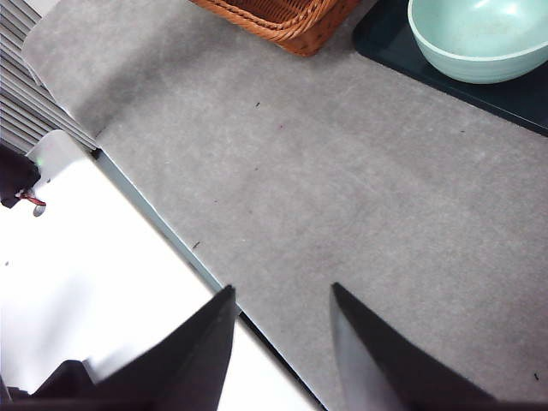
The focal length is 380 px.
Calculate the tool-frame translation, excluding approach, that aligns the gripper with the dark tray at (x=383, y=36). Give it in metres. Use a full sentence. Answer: To center the dark tray at (x=383, y=36) on the tool axis, the gripper moves 0.098 m right and 0.088 m up.
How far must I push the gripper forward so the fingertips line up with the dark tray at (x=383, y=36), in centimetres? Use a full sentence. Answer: The along-axis distance from the fingertips to the dark tray at (x=383, y=36) works out to 30.0 cm.
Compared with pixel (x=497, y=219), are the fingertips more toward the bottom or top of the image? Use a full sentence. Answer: The fingertips are nearer the bottom of the image than pixel (x=497, y=219).
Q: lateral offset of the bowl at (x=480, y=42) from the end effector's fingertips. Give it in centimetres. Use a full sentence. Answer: Lining my fingers up with the bowl at (x=480, y=42) takes a sideways move of 17.0 cm right.
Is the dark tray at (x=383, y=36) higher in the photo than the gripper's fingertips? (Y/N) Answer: Y.
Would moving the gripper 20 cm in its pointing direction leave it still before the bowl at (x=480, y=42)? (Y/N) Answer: Y
